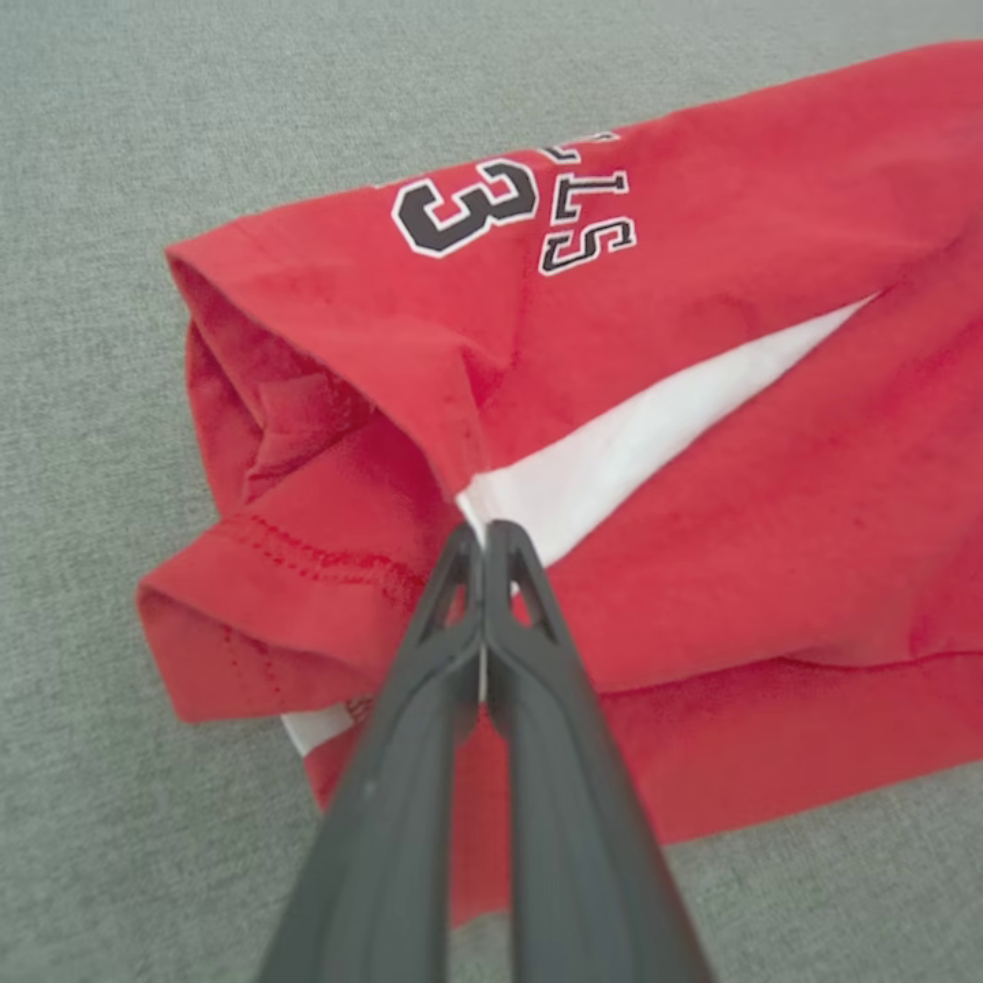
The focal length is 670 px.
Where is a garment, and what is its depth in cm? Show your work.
Position in the image: (868, 343)
Endpoints: (693, 108), (862, 788)
Span in pixels = sqrt((862 - 693)**2 + (788 - 108)**2) = 701 px
Actual span ~ 15.9 cm
Depth = focal length * actual span / span in pixels = 670 * 15.9 / 701 = 15.2 cm
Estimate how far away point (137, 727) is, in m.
0.114
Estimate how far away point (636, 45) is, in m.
0.257
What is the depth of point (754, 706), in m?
0.135
